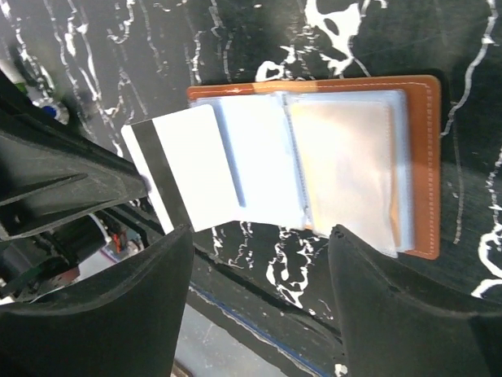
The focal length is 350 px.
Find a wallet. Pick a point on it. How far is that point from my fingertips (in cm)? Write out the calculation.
Where the fingertips would meet: at (259, 230), depth: about 14.9 cm
Wallet: at (300, 155), depth: about 20.3 cm
Forward = object depth - fingertip depth = 20.3 - 14.9 = 5.4 cm
Right of the fingertips: about 2.3 cm
Down from the fingertips: about -3.6 cm
Total distance = sqrt(forward^2 + right^2 + down^2) = sqrt(5.4^2 + 2.3^2 + (-3.6)^2) = 6.9 cm
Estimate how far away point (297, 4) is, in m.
0.169
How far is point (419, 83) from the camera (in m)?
0.149
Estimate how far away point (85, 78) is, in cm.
32.8
